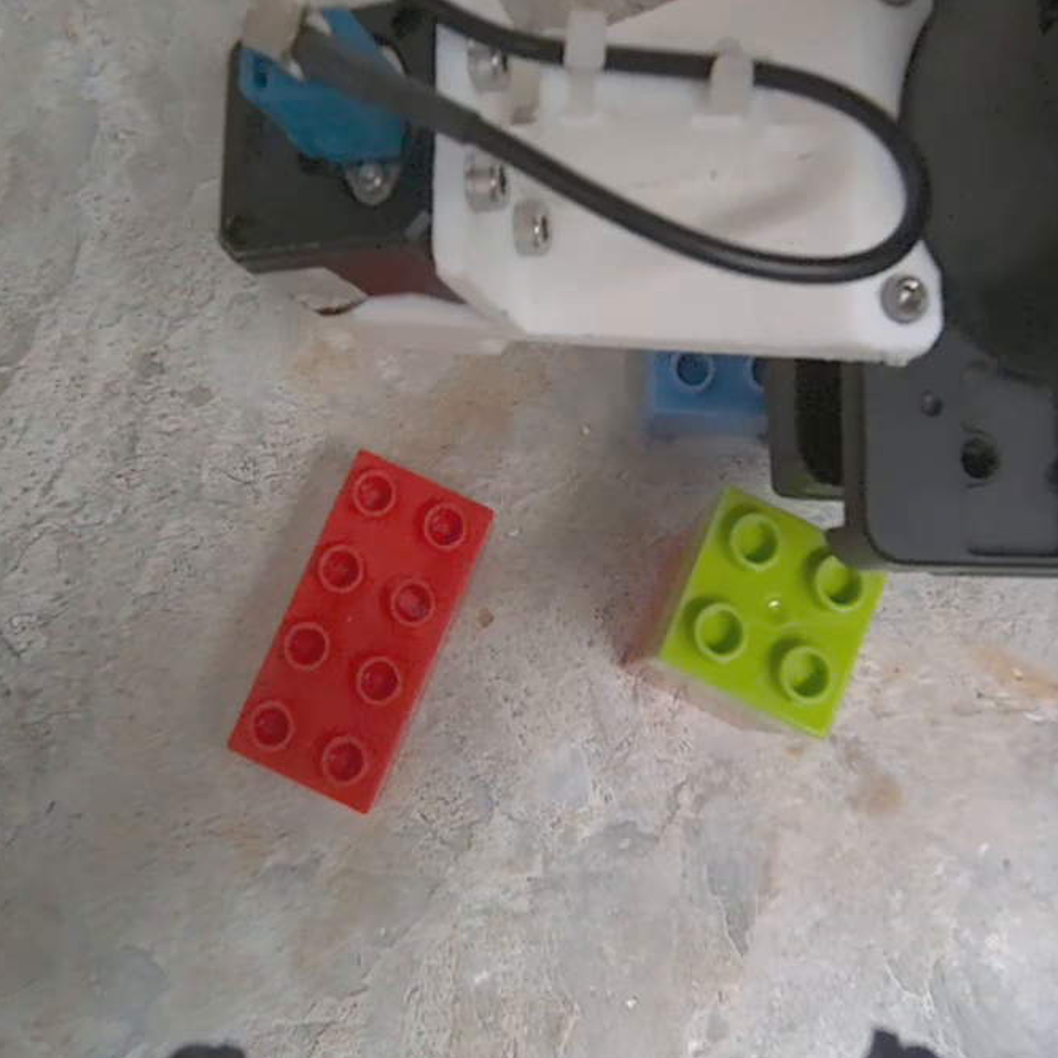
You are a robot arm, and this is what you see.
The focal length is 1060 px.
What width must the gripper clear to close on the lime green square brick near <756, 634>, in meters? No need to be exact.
0.04
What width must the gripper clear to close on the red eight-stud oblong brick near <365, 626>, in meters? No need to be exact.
0.03
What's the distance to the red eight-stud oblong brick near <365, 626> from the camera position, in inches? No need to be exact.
8
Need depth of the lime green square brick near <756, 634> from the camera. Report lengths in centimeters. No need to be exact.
20
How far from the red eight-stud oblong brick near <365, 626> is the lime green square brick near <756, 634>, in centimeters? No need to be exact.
8
